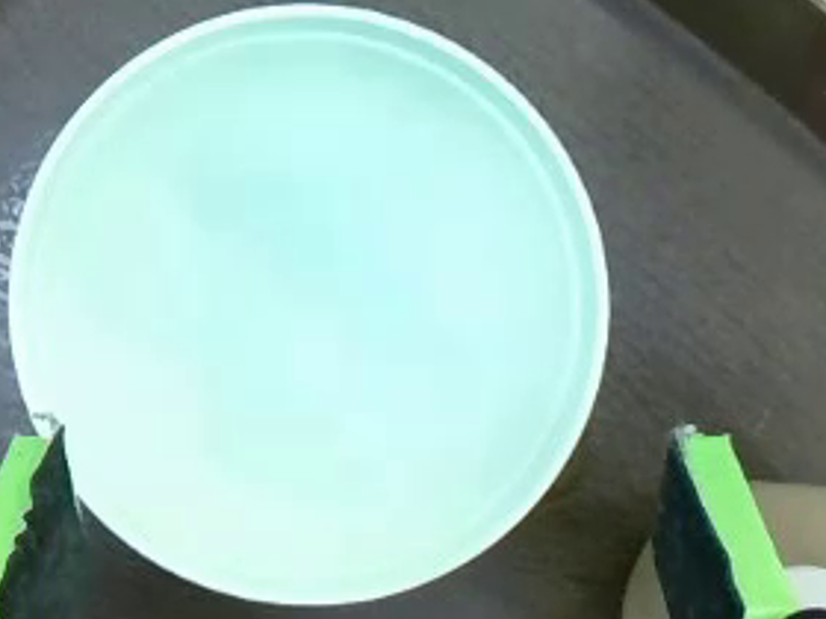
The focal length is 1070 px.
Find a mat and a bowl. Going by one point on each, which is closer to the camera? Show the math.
Mat: pixel (812, 219), depth ≈ 26.4 cm
Bowl: pixel (314, 302), depth ≈ 21.5 cm
Comparison: 21.5 < 26.4
Closer to the camera: bowl
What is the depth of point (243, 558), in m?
0.188
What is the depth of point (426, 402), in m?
0.210
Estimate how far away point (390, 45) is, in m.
0.208
